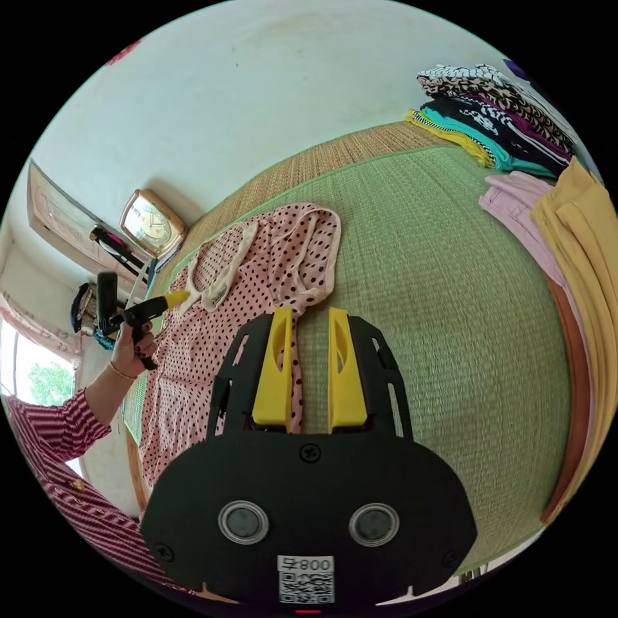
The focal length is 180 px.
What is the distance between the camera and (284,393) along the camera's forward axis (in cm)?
7.0

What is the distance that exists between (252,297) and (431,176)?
1.434 ft

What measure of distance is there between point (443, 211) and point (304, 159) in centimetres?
51.6

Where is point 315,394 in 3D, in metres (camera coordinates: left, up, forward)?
(-0.004, -0.102, 0.223)

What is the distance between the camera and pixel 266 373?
7.6 centimetres

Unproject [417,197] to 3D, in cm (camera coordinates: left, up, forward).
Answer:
(-18.7, 21.1, 25.3)

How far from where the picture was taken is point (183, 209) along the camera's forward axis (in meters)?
0.696

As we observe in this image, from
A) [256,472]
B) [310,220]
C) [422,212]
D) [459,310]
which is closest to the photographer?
[256,472]

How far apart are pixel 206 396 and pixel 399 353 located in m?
0.329

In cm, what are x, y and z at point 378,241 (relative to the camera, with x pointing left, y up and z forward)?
(-10.3, 11.6, 25.9)

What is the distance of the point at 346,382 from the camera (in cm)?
7.4

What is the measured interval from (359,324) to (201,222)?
97.9 centimetres

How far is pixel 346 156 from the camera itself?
1.305 feet

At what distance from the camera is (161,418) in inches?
13.86

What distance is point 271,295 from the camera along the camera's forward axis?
304 mm

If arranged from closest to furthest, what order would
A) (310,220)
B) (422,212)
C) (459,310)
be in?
(459,310) < (422,212) < (310,220)

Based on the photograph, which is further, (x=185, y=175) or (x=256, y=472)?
(x=185, y=175)

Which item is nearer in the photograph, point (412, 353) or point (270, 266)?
point (412, 353)

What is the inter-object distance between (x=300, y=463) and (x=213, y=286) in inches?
17.81

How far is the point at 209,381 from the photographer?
12.25 inches

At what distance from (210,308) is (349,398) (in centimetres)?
41.3

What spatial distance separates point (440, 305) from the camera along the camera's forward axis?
189mm
